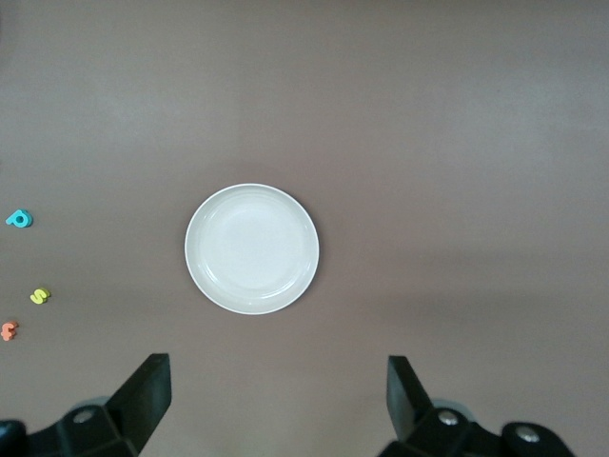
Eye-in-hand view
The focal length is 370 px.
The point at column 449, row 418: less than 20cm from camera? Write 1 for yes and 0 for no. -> 1
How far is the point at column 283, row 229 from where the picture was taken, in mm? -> Close to 555mm.
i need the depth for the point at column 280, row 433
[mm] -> About 615mm.
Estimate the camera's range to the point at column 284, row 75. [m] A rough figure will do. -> About 0.52m.
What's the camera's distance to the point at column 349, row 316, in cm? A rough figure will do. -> The point at column 349, row 316 sits about 58cm away.
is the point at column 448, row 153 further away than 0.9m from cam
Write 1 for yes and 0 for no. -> 0
